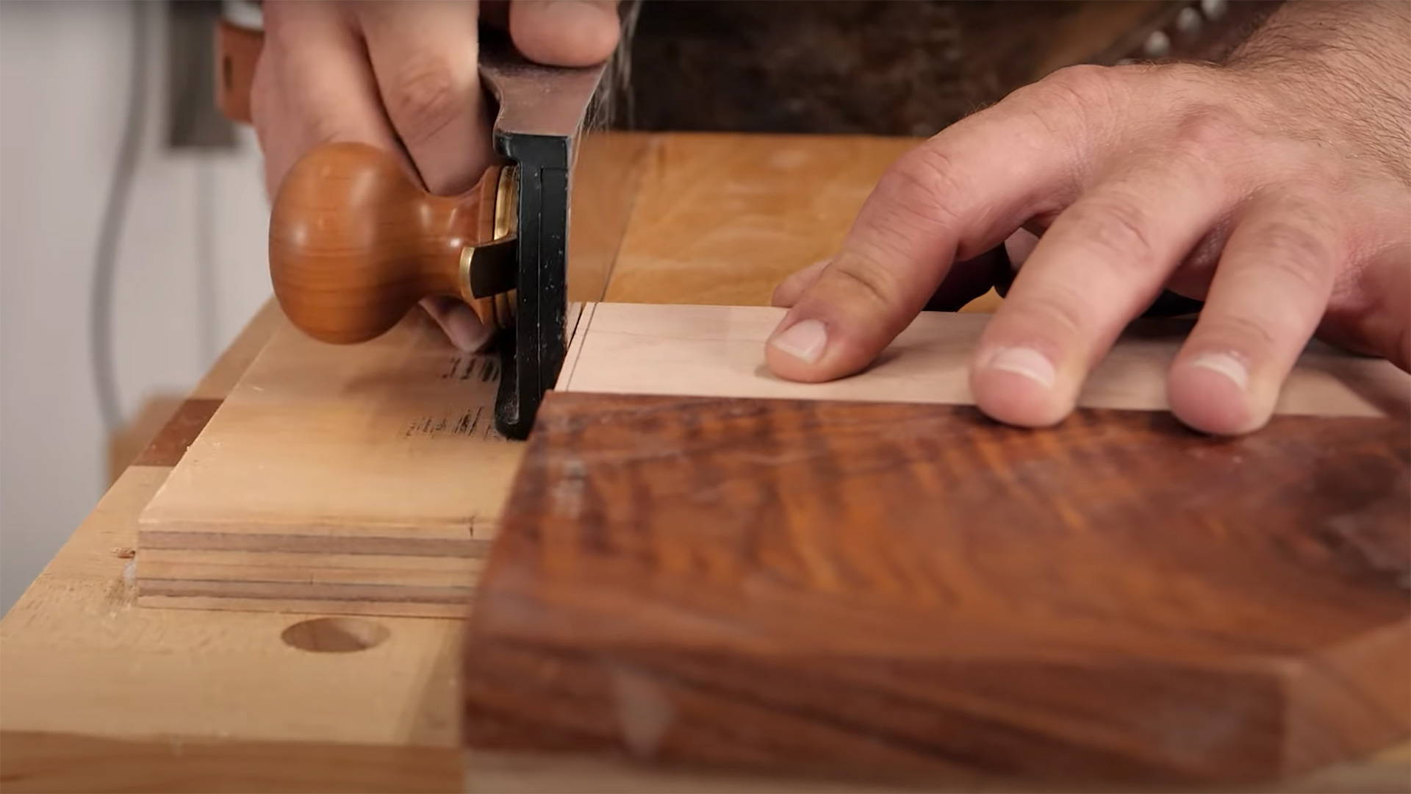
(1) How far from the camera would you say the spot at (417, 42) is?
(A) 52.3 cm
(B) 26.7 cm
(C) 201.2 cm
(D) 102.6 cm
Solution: A
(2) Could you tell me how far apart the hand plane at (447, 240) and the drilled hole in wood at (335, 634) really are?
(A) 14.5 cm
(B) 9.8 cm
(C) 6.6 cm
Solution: B
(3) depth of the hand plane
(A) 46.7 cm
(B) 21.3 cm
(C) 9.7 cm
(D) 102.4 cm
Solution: A
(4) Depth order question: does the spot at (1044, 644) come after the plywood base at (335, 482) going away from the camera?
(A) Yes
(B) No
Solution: B
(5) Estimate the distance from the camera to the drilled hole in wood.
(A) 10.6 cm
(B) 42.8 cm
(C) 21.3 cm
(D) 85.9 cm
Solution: B
